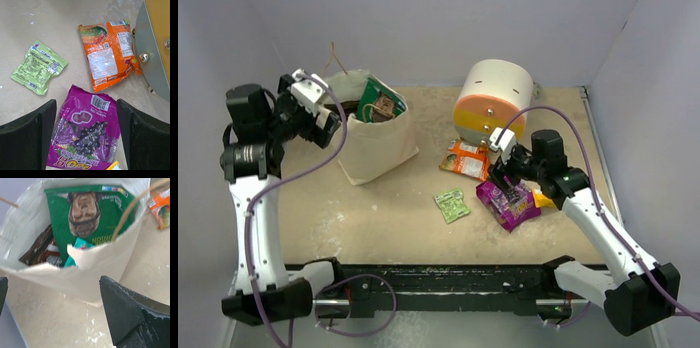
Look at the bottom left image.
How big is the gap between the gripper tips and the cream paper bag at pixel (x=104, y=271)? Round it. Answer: 16 centimeters, roughly.
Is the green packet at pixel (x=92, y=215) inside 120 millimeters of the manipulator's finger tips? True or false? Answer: false
